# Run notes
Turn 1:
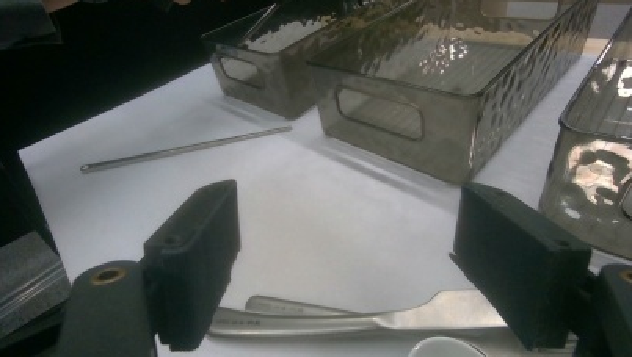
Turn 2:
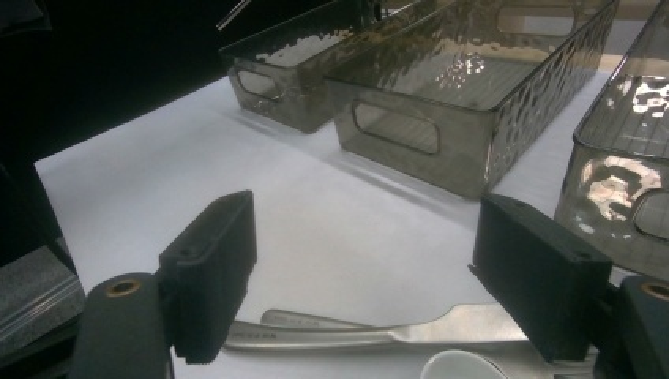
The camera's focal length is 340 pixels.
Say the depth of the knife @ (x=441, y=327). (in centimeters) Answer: About 17.7 cm
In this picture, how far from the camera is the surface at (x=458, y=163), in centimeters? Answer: About 24.5 cm
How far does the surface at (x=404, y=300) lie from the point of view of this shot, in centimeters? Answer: About 20.8 cm
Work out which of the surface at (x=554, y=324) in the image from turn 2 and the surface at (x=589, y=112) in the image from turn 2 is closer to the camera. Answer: The surface at (x=554, y=324) in the image from turn 2
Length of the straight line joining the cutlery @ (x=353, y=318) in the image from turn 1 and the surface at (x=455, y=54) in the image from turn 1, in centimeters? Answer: About 36.1 cm
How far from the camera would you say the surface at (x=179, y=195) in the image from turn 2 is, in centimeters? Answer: About 33.9 cm
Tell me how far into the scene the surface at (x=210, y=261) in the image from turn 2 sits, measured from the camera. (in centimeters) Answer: About 7.0 cm
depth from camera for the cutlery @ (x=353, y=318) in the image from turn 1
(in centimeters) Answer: About 18.8 cm
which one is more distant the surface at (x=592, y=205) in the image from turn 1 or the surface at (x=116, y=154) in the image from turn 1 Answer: The surface at (x=116, y=154) in the image from turn 1
